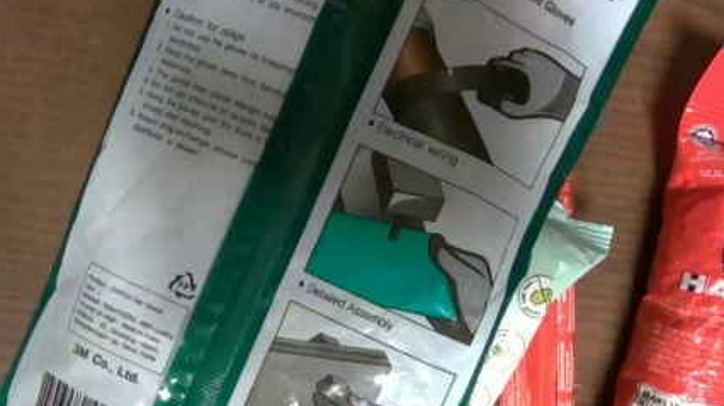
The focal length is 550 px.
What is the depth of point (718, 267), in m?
0.166
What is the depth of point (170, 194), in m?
0.157
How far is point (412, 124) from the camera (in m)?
0.146
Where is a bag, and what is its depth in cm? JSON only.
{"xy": [452, 75], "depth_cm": 14.6}
